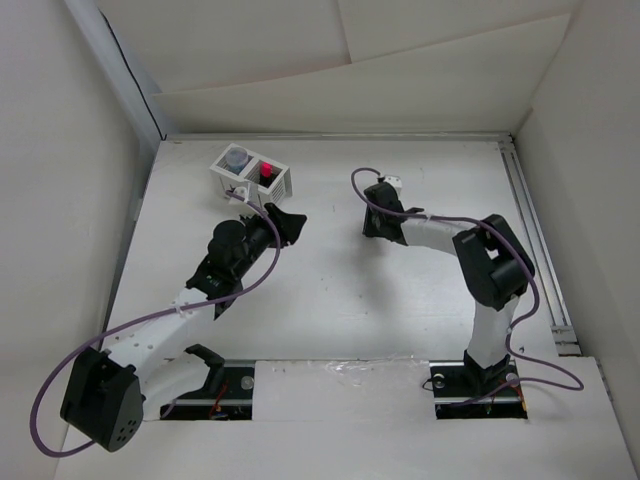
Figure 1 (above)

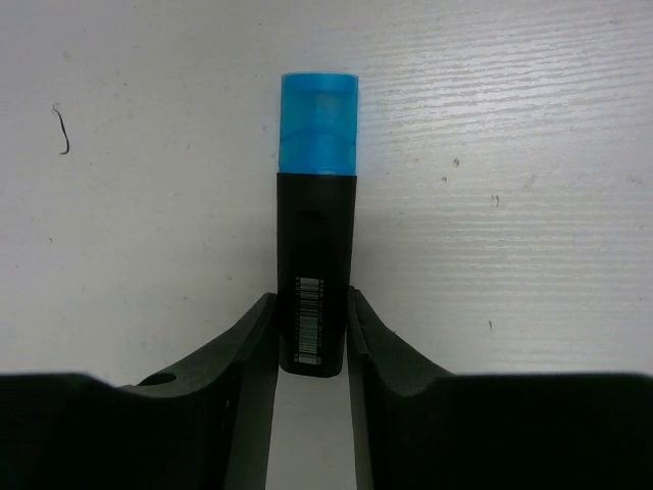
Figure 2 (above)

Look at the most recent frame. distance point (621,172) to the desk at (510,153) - 3.6 cm
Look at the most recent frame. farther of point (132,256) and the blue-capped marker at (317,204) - point (132,256)
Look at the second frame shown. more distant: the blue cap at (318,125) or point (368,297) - point (368,297)
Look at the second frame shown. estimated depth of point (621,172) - 13.0 cm
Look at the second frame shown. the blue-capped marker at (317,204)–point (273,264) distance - 3.5 cm
